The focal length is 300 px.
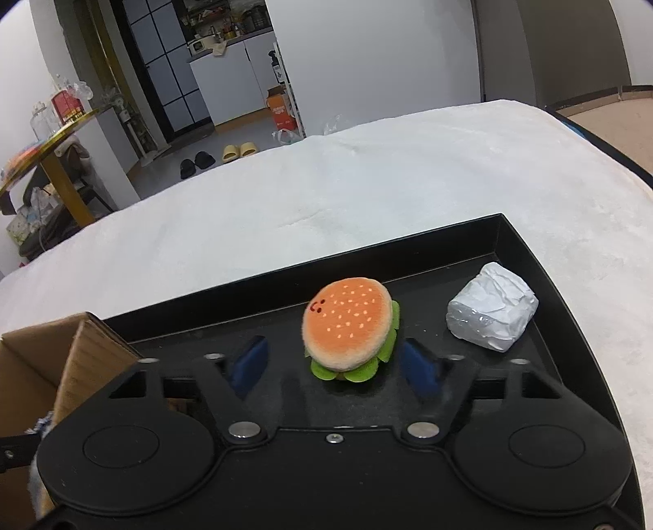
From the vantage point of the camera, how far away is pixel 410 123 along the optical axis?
409 mm

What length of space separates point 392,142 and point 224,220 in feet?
0.780

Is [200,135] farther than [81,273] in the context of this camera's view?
Yes

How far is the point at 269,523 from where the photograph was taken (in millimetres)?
33

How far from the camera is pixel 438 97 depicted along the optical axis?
123.4 cm

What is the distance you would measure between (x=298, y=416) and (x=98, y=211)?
1674 millimetres

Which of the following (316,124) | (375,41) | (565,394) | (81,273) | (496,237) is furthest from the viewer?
(316,124)

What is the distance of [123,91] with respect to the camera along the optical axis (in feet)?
6.835

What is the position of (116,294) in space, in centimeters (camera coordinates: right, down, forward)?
(-26.5, 2.9, 30.0)

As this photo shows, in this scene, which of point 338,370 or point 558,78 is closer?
point 338,370

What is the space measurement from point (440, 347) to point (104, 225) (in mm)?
615

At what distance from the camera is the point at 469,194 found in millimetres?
266

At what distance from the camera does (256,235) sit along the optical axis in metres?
0.306

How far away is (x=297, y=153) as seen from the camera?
0.425m

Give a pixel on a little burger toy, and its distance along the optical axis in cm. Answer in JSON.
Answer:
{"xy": [351, 326], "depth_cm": 15.1}

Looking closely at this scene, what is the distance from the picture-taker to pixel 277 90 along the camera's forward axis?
1.739 metres

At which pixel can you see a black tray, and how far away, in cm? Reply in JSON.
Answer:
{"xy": [527, 253], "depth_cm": 15.2}

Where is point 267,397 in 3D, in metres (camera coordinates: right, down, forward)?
(-0.040, 0.075, 0.166)

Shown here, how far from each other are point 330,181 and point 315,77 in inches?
42.24
